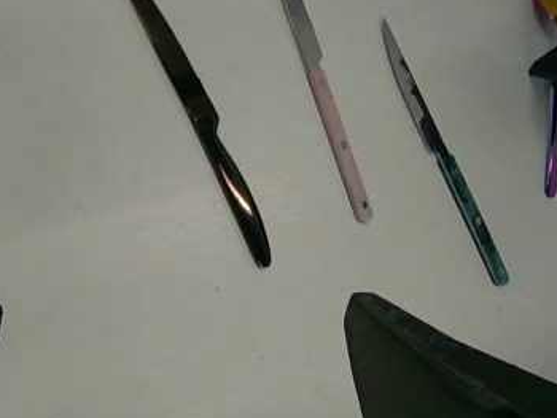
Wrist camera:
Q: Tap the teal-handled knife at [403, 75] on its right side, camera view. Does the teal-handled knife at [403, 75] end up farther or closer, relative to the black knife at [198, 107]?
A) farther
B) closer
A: B
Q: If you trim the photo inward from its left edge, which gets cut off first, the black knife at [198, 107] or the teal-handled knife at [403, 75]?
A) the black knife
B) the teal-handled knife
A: A
